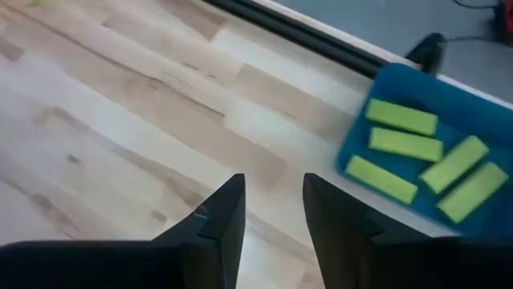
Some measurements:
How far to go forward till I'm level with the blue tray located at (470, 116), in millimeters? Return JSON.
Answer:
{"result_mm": 165}
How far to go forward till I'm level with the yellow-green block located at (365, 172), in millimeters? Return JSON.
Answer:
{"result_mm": 168}
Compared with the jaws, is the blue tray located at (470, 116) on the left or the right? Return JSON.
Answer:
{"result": "right"}
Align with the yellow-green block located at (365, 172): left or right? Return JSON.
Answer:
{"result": "right"}
